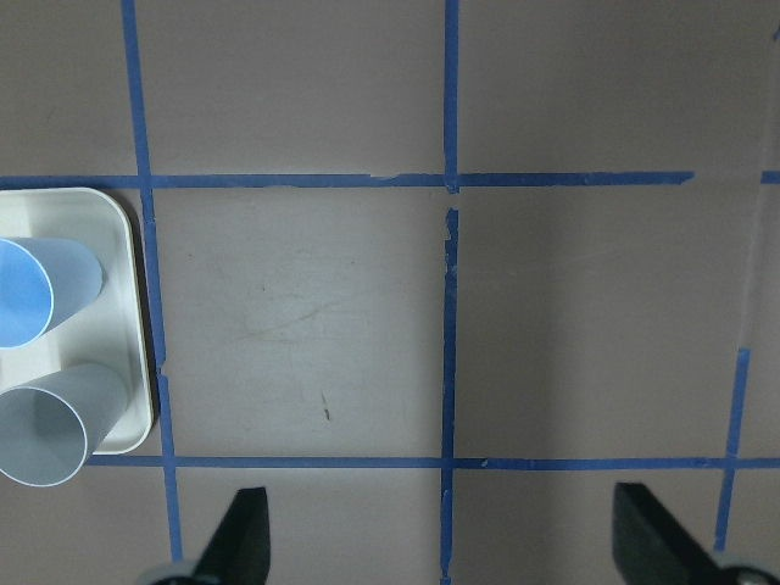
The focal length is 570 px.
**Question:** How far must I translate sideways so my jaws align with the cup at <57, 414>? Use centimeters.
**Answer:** 28.6 cm left.

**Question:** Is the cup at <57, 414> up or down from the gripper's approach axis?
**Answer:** Down.

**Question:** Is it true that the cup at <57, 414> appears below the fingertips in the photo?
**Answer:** No.

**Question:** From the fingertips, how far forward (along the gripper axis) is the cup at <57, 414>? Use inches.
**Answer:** 11.3 in.

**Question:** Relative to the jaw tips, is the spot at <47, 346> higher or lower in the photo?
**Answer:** Higher.

